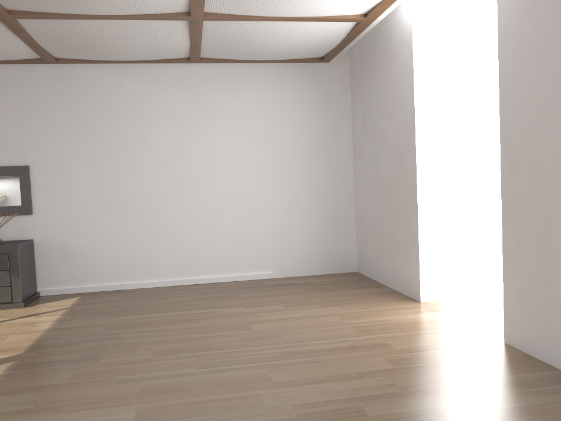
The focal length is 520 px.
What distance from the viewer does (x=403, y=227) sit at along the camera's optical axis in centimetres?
473

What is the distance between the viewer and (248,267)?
5895mm

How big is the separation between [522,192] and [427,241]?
1473mm

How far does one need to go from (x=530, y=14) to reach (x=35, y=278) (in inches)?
196

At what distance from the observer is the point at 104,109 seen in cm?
557

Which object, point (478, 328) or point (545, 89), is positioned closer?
point (545, 89)

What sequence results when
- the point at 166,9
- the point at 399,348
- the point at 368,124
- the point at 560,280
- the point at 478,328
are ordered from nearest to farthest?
the point at 560,280, the point at 399,348, the point at 478,328, the point at 166,9, the point at 368,124

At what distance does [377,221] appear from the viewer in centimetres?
538

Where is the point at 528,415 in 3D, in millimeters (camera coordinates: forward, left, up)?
(2251, -1069, -886)

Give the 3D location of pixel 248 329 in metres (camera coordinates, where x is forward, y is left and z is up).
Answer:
(3.84, 0.23, -0.87)

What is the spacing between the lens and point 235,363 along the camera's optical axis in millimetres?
3097

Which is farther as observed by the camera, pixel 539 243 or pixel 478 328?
pixel 478 328

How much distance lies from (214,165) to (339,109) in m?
1.56

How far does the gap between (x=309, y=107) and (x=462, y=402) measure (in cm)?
411

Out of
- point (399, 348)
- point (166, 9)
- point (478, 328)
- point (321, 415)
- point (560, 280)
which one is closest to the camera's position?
point (321, 415)

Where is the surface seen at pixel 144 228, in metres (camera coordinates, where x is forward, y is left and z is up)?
(5.68, 1.48, -0.19)

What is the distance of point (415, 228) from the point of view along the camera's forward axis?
4.48 m

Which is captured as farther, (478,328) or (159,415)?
(478,328)

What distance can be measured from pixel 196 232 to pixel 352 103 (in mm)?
2284

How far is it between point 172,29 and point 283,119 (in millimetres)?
1860

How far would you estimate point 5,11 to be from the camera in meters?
3.76

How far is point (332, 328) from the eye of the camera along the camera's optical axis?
12.3ft

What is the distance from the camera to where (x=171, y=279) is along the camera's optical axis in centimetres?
575
